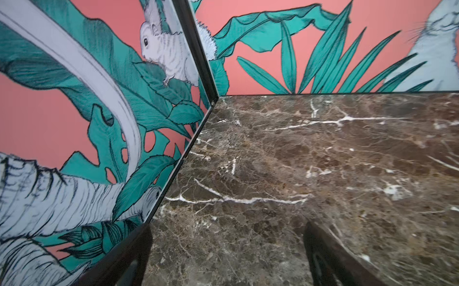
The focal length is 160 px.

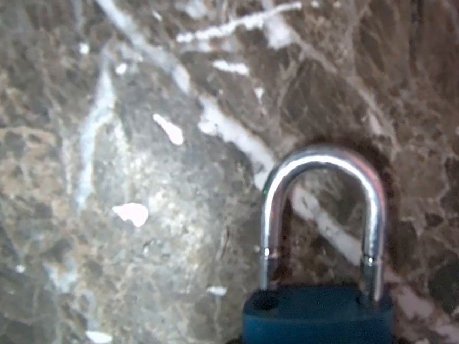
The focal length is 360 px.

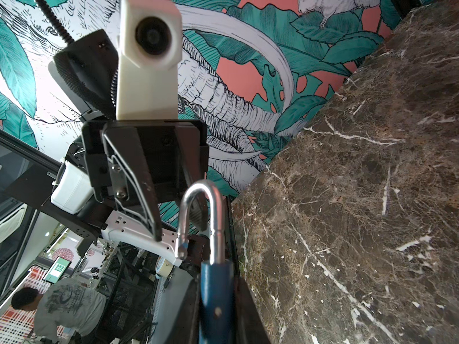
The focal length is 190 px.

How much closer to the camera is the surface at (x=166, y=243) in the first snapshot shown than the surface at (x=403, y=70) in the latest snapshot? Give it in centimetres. 15.2 cm.
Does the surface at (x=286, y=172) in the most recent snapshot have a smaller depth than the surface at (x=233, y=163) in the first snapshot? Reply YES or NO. NO.
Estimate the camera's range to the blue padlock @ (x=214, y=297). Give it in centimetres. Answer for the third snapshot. Around 7.1 cm.
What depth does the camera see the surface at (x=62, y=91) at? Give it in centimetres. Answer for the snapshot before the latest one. Around 9.7 cm.
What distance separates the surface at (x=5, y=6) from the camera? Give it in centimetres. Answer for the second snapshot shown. Around 9.5 cm.
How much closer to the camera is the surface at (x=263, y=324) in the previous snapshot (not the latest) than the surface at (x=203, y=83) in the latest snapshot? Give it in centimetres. 51.6 cm.
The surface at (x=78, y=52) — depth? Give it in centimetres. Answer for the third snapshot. Around 16.6 cm.
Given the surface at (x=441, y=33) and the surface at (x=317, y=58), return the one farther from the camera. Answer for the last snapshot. The surface at (x=317, y=58).
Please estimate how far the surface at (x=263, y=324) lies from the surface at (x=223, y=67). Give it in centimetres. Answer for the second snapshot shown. Around 5.8 cm.
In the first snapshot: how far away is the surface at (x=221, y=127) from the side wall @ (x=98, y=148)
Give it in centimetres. Around 27.7 cm.
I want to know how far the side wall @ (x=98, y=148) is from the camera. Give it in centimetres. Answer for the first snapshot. Around 27.5 cm.
